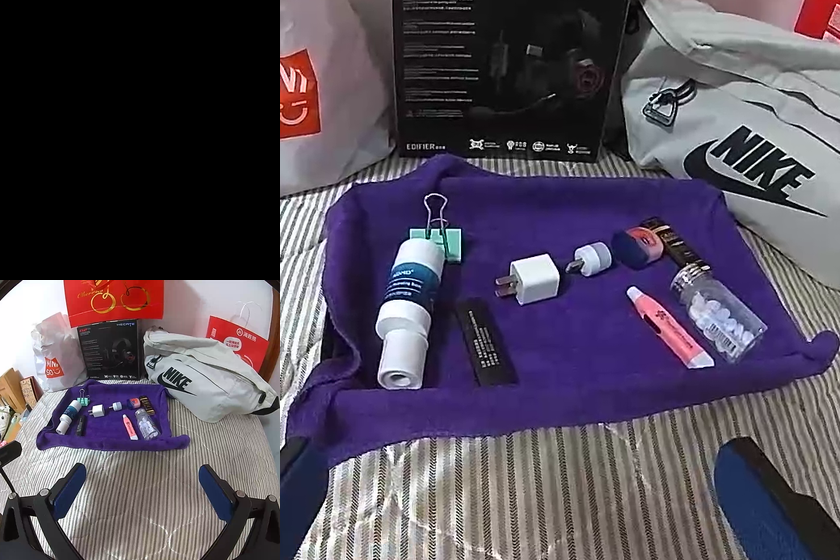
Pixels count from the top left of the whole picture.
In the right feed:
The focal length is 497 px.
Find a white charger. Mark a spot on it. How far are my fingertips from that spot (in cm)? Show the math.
Where the fingertips would meet: at (520, 432), depth ≈ 13.1 cm
White charger: at (528, 279), depth ≈ 35.3 cm
Ahead = object depth − fingertip depth = 35.3 − 13.1 = 22.2 cm
Right of the fingertips ≈ 0.6 cm
Down from the fingertips ≈ -5.2 cm
Distance = √(ahead² + right² + down²) = √(22.2² + 0.6² + (-5.2)²) = 22.8 cm
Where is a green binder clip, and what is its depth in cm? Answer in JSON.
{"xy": [439, 231], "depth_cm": 38.6}
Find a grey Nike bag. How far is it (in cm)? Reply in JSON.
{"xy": [795, 145], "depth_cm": 37.6}
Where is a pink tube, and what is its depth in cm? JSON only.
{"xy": [666, 325], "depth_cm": 35.1}
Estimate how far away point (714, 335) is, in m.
0.35
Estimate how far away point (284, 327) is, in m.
0.34
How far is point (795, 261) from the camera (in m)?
0.43
